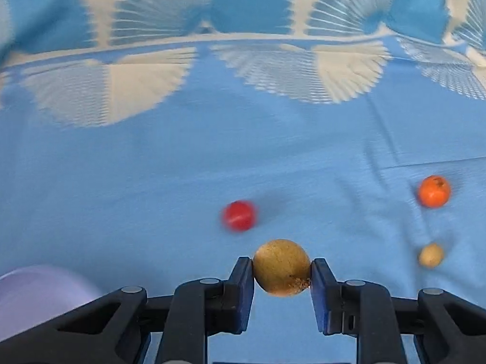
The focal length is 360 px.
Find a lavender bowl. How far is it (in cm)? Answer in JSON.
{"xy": [26, 305], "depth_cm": 26.0}
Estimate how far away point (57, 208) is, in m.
0.331
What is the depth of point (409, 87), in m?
0.502
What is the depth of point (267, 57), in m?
0.487
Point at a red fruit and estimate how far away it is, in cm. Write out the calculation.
Location: (238, 216)
Edges: (220, 216), (256, 216)
Apparent size = 256 - 220 = 36 px
Real size ≈ 3.5 cm
Depth = focal length · real size / apparent size = 360 · 3.5 / 36 = 35.0 cm
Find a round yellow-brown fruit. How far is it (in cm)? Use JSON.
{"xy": [281, 266], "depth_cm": 13.4}
